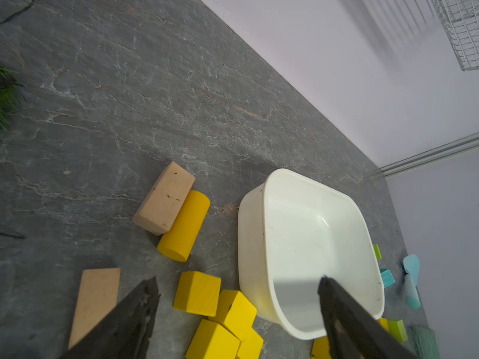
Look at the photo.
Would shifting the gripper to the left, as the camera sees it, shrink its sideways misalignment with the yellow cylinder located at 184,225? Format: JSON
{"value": "yes"}

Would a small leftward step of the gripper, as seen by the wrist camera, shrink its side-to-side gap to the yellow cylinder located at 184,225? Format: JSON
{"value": "yes"}

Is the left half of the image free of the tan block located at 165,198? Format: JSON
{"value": "no"}

